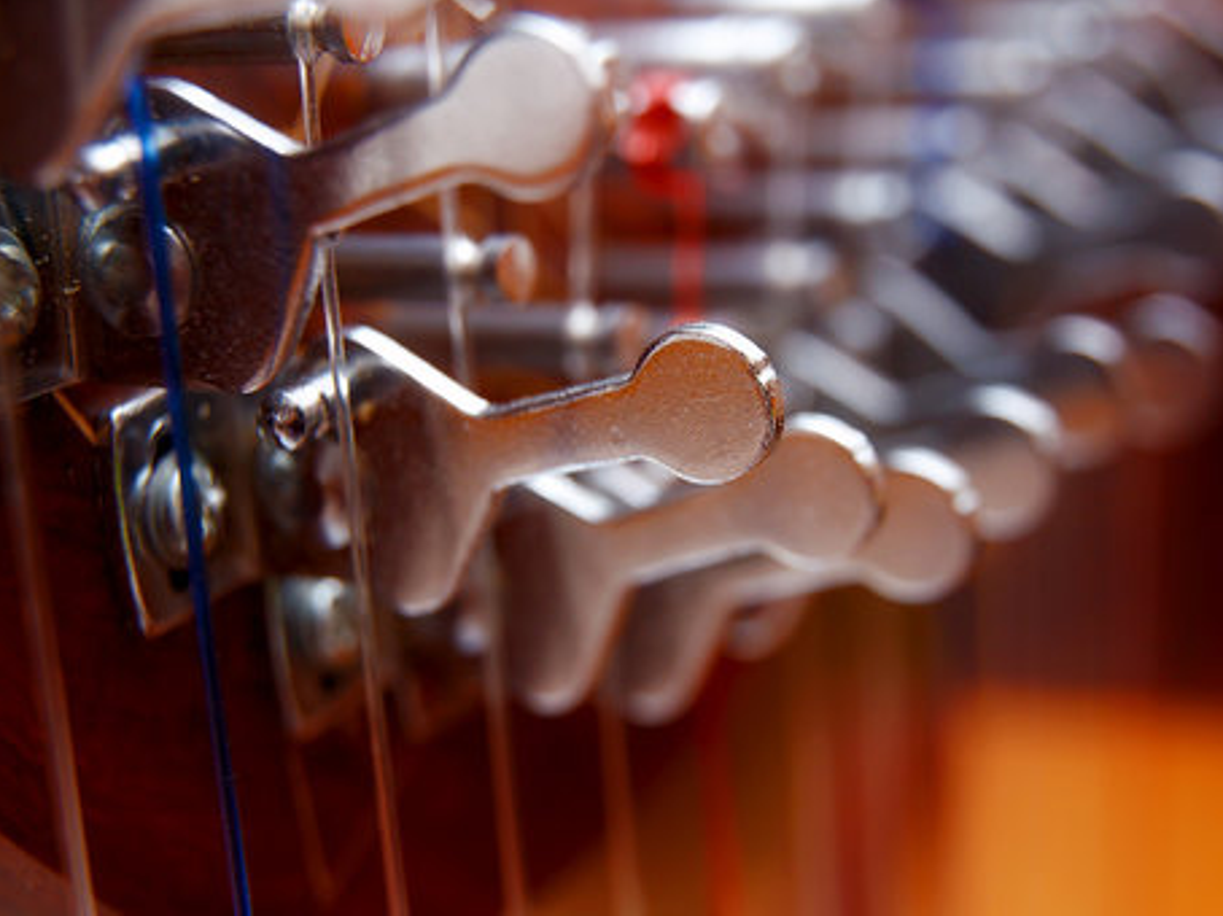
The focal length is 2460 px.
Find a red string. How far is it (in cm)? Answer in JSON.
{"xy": [669, 184], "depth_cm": 22.1}
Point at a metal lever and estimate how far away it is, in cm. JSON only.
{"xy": [338, 189], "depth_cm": 14.5}
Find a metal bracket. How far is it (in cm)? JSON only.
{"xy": [162, 499], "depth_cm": 15.6}
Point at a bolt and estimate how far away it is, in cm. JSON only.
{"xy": [130, 270], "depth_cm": 14.7}
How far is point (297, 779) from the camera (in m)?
0.175
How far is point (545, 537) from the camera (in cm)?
18.0
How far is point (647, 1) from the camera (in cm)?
27.1
